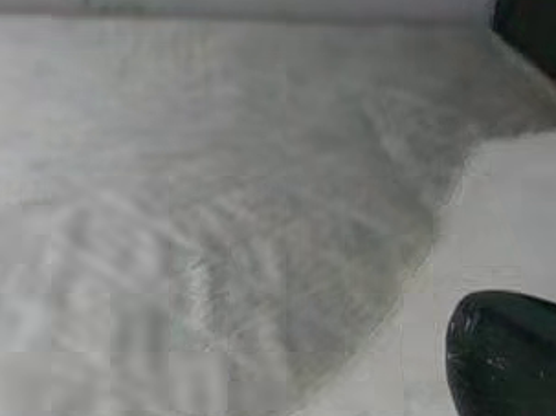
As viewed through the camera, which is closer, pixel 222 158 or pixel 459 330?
pixel 459 330

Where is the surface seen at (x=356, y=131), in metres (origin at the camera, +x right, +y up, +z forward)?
(0.105, 0.105, 1.071)

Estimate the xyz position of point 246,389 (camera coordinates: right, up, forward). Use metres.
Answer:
(-0.026, -0.148, 0.598)

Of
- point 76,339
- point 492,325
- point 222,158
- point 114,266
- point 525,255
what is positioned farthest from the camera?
point 222,158

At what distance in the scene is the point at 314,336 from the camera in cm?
67.0

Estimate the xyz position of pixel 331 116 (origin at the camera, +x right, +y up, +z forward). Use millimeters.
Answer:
(72, 131, 1111)

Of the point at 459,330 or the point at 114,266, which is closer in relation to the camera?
the point at 459,330

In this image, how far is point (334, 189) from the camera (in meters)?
0.915

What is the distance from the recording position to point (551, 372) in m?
0.082

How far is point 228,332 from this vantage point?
0.660 m

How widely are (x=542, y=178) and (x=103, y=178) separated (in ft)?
1.596

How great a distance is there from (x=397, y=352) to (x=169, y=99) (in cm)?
72.6

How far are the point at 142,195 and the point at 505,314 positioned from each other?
0.790 m

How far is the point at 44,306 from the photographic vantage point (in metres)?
0.664

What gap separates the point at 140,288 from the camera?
27.72 inches

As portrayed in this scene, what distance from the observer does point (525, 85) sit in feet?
4.170

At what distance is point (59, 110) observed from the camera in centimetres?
105.4

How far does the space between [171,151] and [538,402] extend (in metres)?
0.904

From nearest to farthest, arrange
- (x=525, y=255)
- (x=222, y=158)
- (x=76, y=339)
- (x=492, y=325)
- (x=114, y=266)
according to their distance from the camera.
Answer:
(x=492, y=325)
(x=525, y=255)
(x=76, y=339)
(x=114, y=266)
(x=222, y=158)

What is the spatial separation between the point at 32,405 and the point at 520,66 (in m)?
1.061

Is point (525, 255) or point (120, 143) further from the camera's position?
point (120, 143)

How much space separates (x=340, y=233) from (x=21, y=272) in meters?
0.343

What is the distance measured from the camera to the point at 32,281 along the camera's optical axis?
2.292 ft
